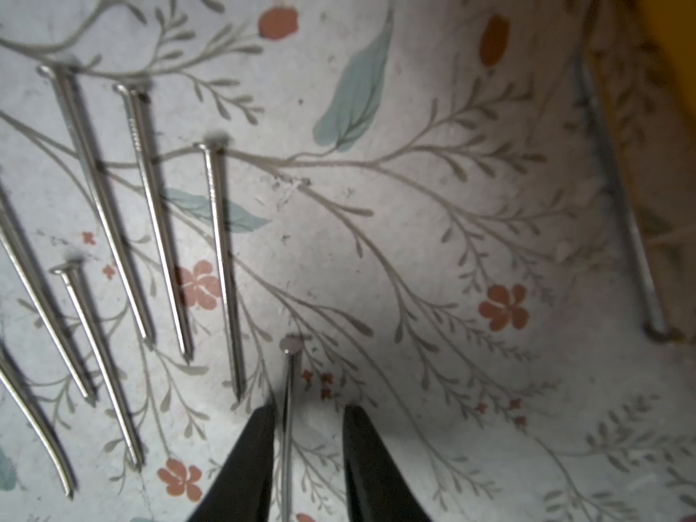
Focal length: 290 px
Operator: Is point (290, 446) nearer the camera than point (122, 126), or is it the reverse?
Robot: Pretty sure it's point (122, 126).
Operator: Give an estimate of the distance between point (290, 446) and point (594, 85). Use centimetres. Roughly is fine.
Robot: Roughly 13cm in a straight line.
Operator: What distance separates point (352, 473) from the camera? Use centimetres. Roughly is fine.
Robot: I'd estimate 8cm.
Operator: What depth does the camera see point (594, 85) at? Use centimetres. Roughly is fine.
Robot: 7cm, roughly.
Operator: I want to know how far point (256, 171) is from the camera. Use centimetres. Roughly is fine.
Robot: It's roughly 7cm from the lens.
Operator: What's the distance from my viewpoint to point (143, 74)? Use centimetres. Roughly is fine.
Robot: About 7cm.
